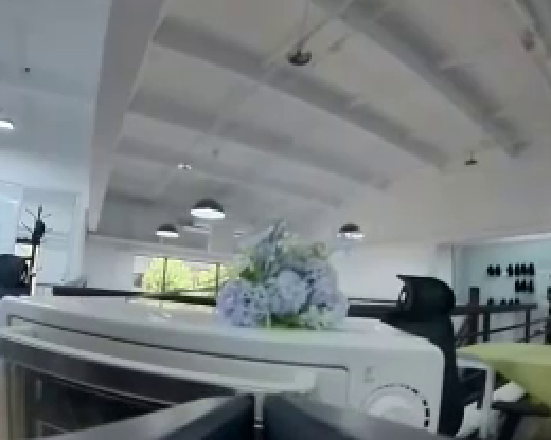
The camera's distance to the knob @ (393, 407) comes out to 0.19m.
The range from the camera to the spot at pixel (9, 208) is 4.42m.
Of the spot at pixel (312, 11) and the spot at pixel (54, 202), the shallower in depth is the spot at pixel (312, 11).
From the viewpoint of this photo, the spot at pixel (327, 13) is 2.65m away.
The 3D distance between the knob @ (393, 407) and the spot at pixel (312, 11) comes to 3.48m.
